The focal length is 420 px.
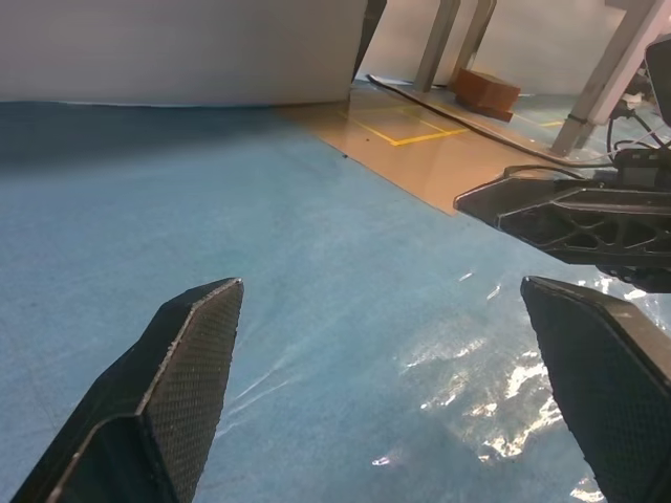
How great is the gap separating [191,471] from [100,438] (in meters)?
0.022

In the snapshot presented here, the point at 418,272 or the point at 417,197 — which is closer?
the point at 418,272

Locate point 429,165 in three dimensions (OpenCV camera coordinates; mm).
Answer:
(122, -114, 540)

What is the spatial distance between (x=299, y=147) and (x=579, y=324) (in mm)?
446

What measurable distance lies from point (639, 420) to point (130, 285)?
0.834 feet

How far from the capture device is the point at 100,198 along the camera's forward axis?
31.9 cm

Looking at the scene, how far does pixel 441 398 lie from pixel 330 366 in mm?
64

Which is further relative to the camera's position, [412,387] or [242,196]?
[242,196]

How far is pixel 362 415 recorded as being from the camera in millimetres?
208

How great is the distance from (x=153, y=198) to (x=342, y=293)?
176mm

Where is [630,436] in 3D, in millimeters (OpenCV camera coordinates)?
(47, 30, 66)

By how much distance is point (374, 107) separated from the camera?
0.732m

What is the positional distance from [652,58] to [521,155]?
0.546m

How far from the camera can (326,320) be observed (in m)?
0.261

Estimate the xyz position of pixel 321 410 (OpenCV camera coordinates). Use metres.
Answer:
(-0.007, 0.079, 0.206)

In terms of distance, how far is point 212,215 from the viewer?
33.3cm

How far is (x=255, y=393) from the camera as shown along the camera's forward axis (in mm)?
207

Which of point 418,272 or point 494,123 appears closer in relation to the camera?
point 418,272

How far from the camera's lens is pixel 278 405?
0.204 meters

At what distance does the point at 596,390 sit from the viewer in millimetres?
74

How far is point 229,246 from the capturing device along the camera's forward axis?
303 millimetres

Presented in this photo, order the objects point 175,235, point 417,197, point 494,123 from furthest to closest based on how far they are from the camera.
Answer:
point 494,123
point 417,197
point 175,235

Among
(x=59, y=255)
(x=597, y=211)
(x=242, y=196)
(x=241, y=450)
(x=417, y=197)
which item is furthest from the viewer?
(x=417, y=197)
